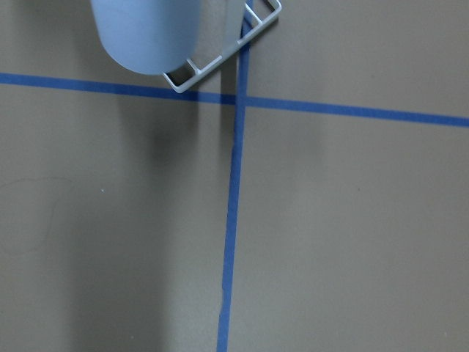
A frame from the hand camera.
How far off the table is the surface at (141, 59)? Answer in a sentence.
Its height is 83 mm.
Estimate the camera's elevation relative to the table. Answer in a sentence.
The camera is at 331 mm.
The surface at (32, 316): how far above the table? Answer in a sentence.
Its height is 0 mm.
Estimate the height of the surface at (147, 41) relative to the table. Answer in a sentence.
Its height is 106 mm.
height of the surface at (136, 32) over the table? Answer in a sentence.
It's 115 mm up.
